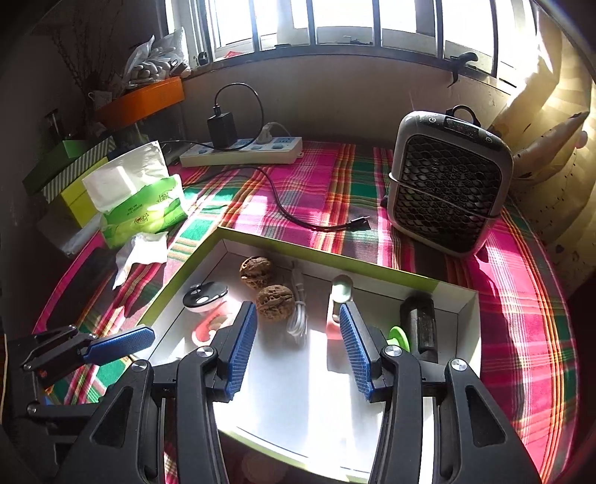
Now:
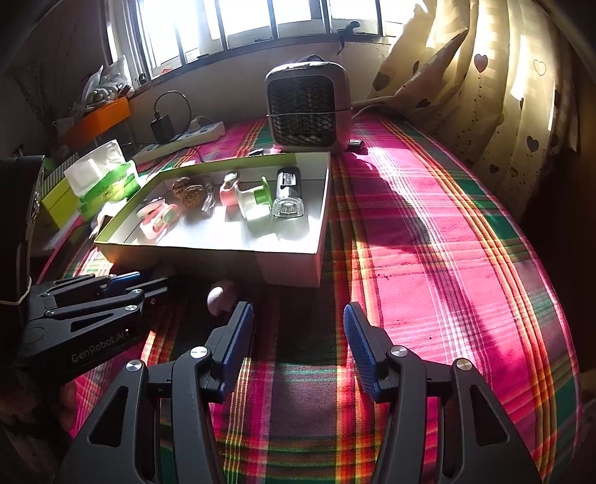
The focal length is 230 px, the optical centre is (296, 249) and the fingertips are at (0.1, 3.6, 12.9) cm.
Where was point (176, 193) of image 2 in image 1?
[247, 282]
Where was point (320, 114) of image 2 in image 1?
[471, 214]
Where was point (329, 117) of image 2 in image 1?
[479, 221]
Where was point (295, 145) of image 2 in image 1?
[420, 234]
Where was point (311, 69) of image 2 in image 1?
[478, 144]
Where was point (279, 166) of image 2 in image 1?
[407, 287]
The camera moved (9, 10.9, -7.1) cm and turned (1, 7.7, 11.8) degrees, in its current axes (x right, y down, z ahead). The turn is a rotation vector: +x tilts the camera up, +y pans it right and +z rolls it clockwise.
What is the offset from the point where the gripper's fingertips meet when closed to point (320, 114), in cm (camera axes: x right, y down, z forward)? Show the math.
In image 1: (471, 214)
Lens distortion: too large to triangulate
Depth ≈ 24.7 cm
Right of the camera ≈ 3.1 cm
Down from the camera ≈ -16.7 cm
From the fingertips = (right, down, depth) - fingertips = (3.1, -16.7, 24.7) - (0.1, 3.6, 12.9) = (3.0, -20.3, 11.8) cm
Between the fingers? no
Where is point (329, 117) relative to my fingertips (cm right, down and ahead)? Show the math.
In image 1: (479, 221)
Lens distortion: too large to triangulate
Depth ≈ 24.6 cm
Right of the camera ≈ 4.1 cm
Down from the camera ≈ -16.2 cm
From the fingertips = (right, down, depth) - fingertips = (4.1, -16.2, 24.6) - (0.1, 3.6, 12.9) = (4.0, -19.8, 11.7) cm
Between the fingers? no
